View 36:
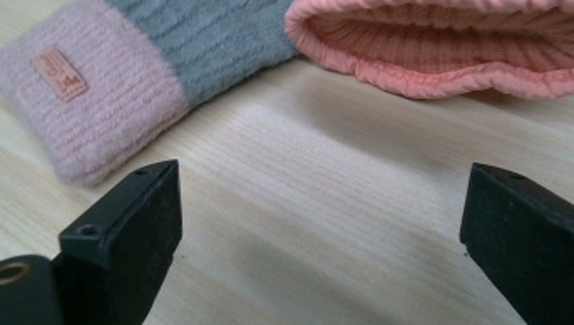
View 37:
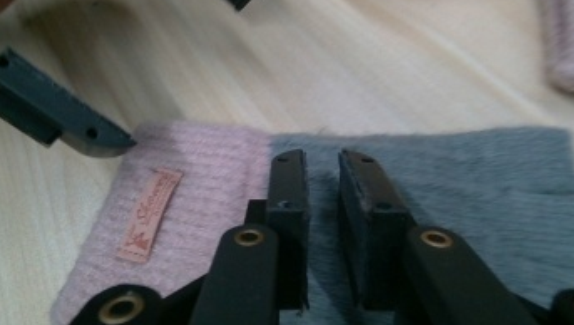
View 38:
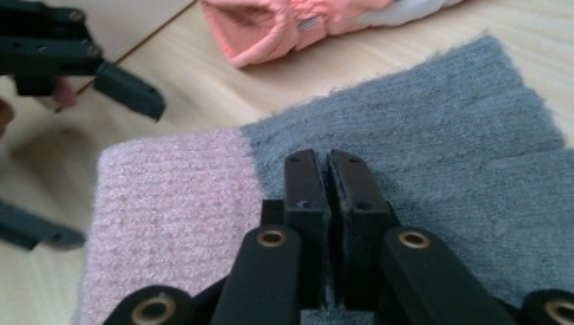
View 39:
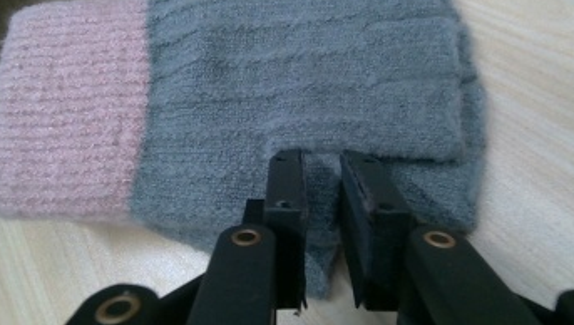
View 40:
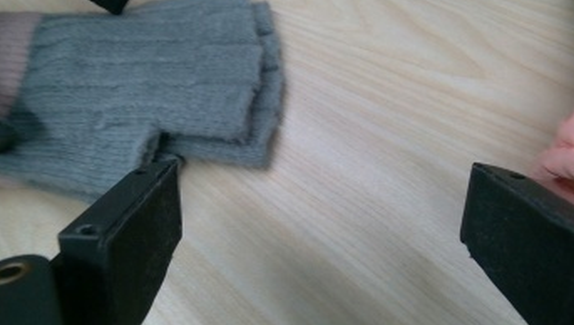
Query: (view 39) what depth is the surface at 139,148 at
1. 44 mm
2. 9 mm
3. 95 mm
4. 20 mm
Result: 3. 95 mm
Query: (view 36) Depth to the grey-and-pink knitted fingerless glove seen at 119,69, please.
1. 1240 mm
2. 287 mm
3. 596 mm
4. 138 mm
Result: 4. 138 mm
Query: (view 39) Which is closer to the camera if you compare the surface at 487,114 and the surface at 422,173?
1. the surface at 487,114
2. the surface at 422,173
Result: 2. the surface at 422,173
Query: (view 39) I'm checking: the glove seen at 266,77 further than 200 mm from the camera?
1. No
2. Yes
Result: 1. No
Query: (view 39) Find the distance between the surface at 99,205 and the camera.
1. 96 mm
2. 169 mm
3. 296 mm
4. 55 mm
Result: 1. 96 mm
